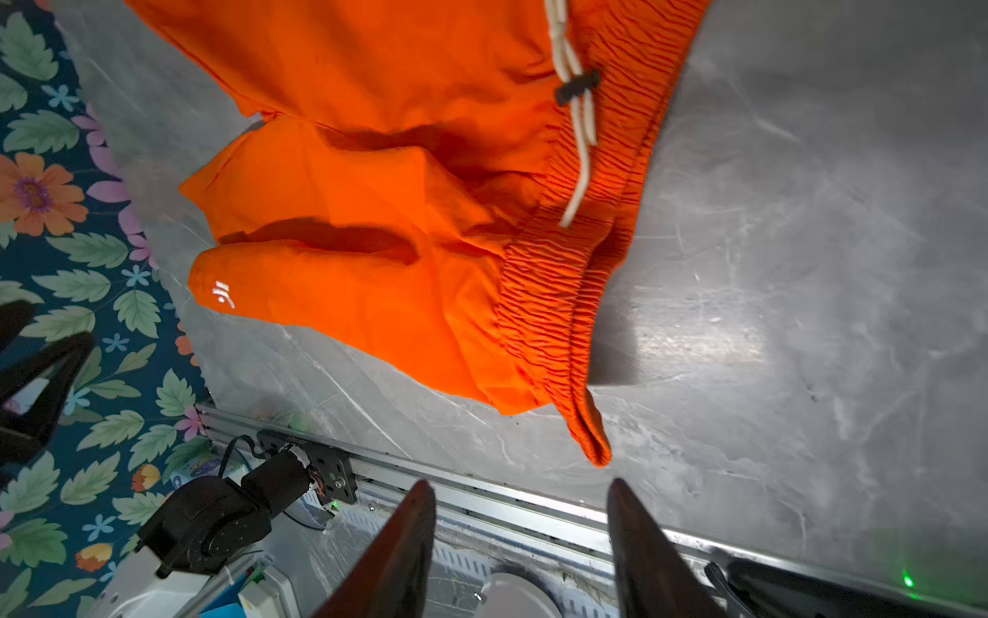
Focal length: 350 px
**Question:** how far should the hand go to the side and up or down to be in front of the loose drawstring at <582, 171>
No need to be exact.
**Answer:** Right by 0.04 metres; up by 0.06 metres

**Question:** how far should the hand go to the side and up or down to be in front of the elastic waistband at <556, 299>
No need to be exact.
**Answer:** Right by 0.02 metres; up by 0.01 metres

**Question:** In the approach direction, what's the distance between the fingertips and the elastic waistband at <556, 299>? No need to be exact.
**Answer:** 0.09 metres

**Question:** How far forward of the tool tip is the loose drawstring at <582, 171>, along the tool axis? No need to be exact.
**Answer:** 0.14 metres

